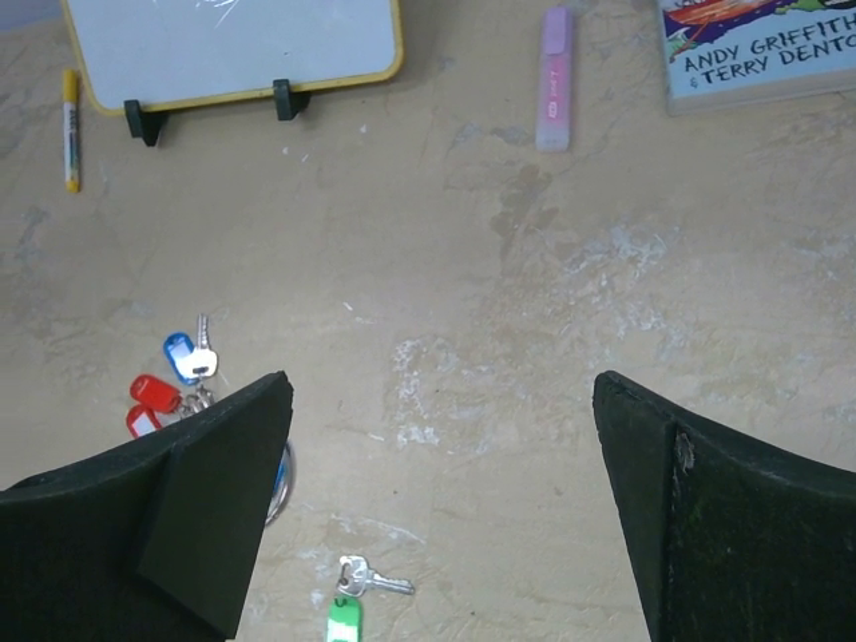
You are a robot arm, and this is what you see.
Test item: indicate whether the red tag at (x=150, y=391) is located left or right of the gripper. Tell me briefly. Left, I think.
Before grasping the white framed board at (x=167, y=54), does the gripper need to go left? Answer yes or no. yes
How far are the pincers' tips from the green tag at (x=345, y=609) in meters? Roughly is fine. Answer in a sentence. The gap is 0.26 m.
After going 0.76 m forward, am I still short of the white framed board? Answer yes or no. no
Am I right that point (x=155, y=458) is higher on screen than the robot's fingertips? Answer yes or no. No.
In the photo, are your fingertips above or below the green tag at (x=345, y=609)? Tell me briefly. The fingertips appear above the green tag at (x=345, y=609) in the photo.
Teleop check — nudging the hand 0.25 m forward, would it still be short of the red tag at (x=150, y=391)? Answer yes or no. no
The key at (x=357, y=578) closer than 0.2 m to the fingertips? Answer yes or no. no
